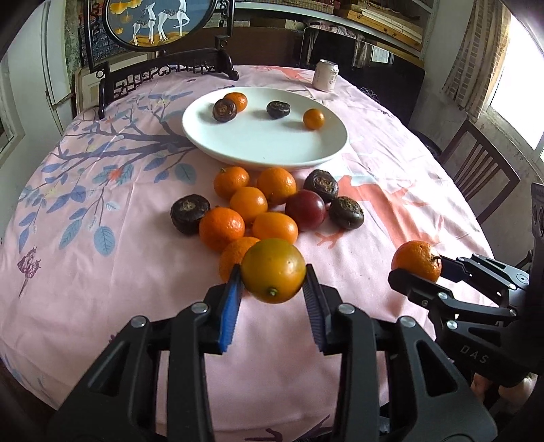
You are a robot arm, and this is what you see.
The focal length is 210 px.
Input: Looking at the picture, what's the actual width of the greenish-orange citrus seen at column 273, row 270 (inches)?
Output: roughly 1.4 in
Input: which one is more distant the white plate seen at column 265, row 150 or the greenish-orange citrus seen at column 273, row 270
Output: the white plate
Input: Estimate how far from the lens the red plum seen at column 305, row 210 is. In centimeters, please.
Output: roughly 19.1 cm
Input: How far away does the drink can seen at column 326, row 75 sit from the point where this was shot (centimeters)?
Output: roughly 45.9 cm
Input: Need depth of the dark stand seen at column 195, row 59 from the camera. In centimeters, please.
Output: roughly 42.9 cm
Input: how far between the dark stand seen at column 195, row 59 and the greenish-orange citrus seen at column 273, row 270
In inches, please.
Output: roughly 23.8 in
